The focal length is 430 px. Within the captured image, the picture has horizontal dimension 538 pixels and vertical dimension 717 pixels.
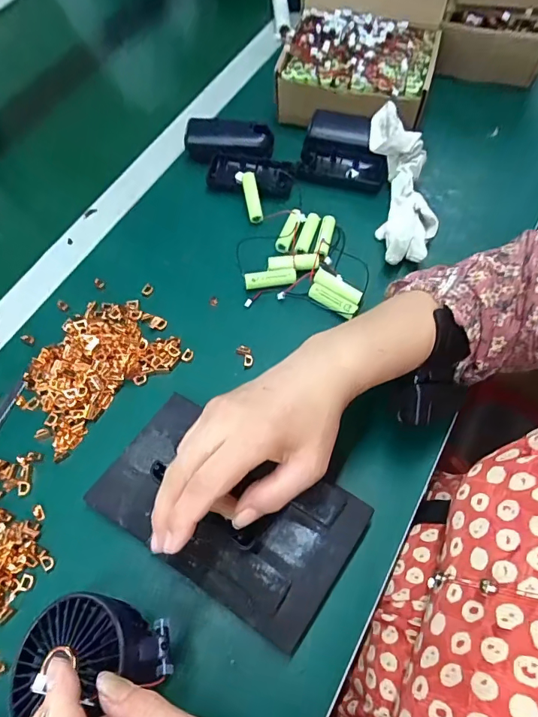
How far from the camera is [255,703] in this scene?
9.71 inches

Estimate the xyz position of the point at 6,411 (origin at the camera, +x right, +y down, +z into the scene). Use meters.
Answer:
(-0.234, 0.051, 0.375)

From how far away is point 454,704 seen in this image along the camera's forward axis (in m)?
0.20

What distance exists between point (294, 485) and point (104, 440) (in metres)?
0.19

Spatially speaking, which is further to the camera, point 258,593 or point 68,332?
point 68,332

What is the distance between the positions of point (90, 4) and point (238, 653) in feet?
5.44

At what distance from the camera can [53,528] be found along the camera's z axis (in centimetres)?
31.4

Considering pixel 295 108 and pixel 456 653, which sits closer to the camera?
pixel 456 653

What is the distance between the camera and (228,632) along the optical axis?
0.27 metres

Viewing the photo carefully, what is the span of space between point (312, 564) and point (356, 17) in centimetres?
57.2

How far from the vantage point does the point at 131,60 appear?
1.51 metres

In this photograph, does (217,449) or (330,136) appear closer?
(217,449)

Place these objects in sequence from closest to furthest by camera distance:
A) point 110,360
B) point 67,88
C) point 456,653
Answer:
point 456,653
point 110,360
point 67,88

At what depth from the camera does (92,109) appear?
5.575 ft

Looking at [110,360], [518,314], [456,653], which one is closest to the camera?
[456,653]

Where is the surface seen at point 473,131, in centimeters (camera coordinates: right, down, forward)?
(23.1, -24.6, 56.6)

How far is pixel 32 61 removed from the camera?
155.8 centimetres

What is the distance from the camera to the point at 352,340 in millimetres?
306

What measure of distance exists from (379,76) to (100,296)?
0.38 metres

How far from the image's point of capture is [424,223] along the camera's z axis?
1.587ft

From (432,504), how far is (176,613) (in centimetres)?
24.8

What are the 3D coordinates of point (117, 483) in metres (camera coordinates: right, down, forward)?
(-0.121, 0.102, 0.326)

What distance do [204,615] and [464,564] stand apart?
7.08 inches
